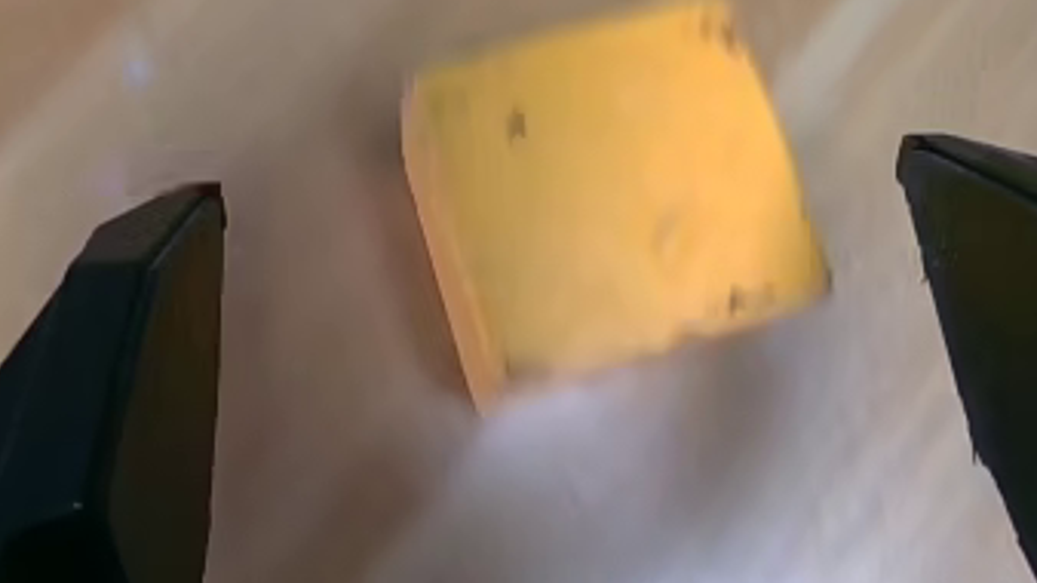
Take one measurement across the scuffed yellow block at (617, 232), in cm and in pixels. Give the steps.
Physical span ≈ 4.0 cm
Opposite edges: (555, 30), (654, 350)
Apparent span = √((654 - 555)² + (350 - 30)²) = 335 px
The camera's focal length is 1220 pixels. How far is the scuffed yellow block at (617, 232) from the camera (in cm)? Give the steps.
Distance from the camera = focal length × physical span / apparent span = 1220 × 4.0 / 335 = 14.6 cm
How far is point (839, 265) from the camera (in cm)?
18.2
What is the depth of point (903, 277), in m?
0.182
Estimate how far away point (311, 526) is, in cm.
16.9
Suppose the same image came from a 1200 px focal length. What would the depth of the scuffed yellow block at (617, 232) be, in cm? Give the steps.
Distance from the camera = focal length × physical span / apparent span = 1200 × 4.0 / 335 = 14.3 cm
